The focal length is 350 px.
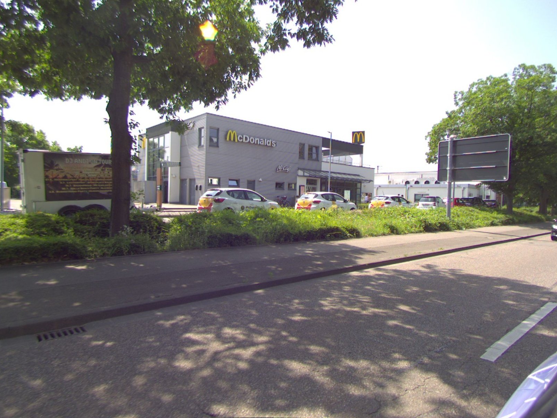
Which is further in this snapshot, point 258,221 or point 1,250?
point 258,221

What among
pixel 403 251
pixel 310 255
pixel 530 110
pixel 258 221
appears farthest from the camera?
pixel 530 110

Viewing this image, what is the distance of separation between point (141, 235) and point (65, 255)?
1.73 m

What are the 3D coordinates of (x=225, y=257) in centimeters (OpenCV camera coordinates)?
(-122, 108, 793)

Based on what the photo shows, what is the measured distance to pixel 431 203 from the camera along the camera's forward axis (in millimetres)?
27735

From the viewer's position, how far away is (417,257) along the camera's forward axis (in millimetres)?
10147

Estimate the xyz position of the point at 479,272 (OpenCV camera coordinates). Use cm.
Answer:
(463, 140, 822)

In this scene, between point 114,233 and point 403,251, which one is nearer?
point 114,233

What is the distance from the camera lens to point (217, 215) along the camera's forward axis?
11607mm

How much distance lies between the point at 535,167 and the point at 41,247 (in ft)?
118

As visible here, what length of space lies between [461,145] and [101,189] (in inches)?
730

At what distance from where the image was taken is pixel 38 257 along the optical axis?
660 centimetres

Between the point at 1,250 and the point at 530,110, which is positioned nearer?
the point at 1,250

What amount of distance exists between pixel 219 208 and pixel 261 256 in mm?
5970

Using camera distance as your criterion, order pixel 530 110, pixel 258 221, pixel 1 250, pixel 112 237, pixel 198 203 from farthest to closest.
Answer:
1. pixel 530 110
2. pixel 198 203
3. pixel 258 221
4. pixel 112 237
5. pixel 1 250

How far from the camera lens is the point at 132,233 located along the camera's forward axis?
860 cm

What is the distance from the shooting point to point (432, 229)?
58.2ft

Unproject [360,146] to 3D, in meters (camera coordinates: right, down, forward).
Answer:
(10.29, -7.54, 44.14)

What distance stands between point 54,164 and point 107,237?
315 cm

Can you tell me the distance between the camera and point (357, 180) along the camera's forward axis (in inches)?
1680

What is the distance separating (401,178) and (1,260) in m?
75.5

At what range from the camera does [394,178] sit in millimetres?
74999

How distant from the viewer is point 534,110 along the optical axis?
104ft
